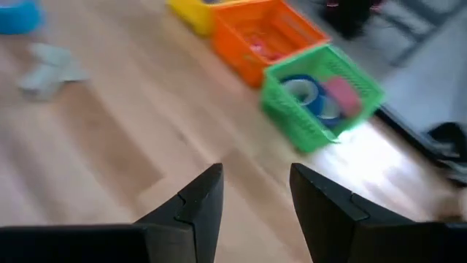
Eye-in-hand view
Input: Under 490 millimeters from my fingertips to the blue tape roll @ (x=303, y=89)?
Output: Yes
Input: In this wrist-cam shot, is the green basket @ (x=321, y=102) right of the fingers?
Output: Yes
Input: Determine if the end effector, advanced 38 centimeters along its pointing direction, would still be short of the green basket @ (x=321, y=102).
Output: No
